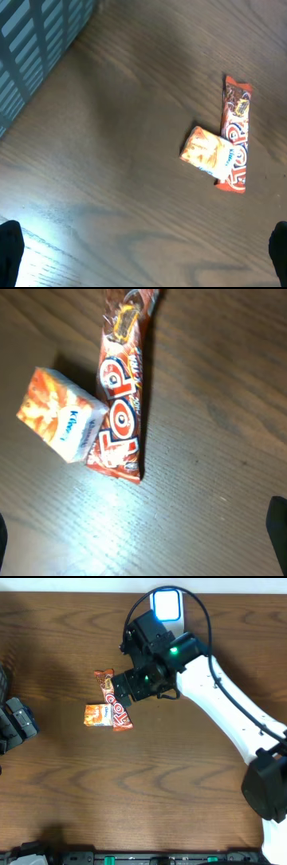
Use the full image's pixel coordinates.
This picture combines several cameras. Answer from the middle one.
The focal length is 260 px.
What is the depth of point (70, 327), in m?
0.232
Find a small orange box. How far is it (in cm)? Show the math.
Pixel: (61, 415)
Edges: (42, 439), (79, 387)
Apparent size = sqrt((79 - 42)^2 + (439 - 387)^2) = 64 px
Real size: about 5.5 cm
Distance = focal length * real size / apparent size = 260 * 5.5 / 64 = 22.3 cm
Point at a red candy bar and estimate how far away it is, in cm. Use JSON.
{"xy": [120, 401], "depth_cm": 20.9}
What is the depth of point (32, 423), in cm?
22.6
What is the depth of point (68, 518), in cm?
26.2
